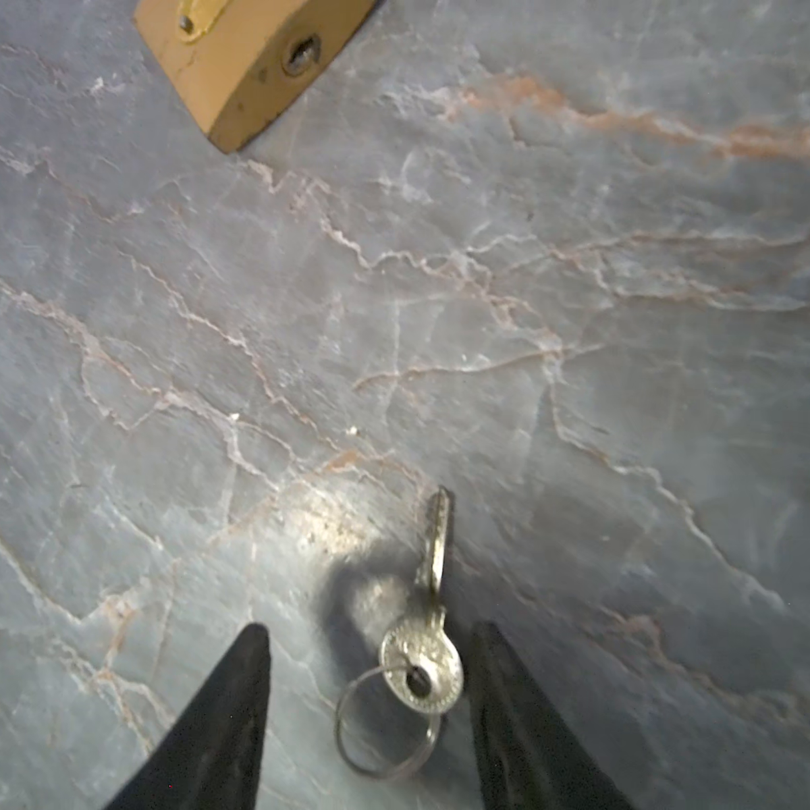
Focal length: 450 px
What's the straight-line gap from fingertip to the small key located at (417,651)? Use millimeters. It measures 14 mm.
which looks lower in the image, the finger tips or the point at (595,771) The point at (595,771) is lower in the image.
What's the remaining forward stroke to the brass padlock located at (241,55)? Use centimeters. It's 6.7 cm.
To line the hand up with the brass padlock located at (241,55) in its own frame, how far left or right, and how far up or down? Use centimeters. Shift 2.8 cm left and 10.5 cm up.
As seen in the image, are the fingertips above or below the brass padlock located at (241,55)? In the image, the fingertips are below the brass padlock located at (241,55).
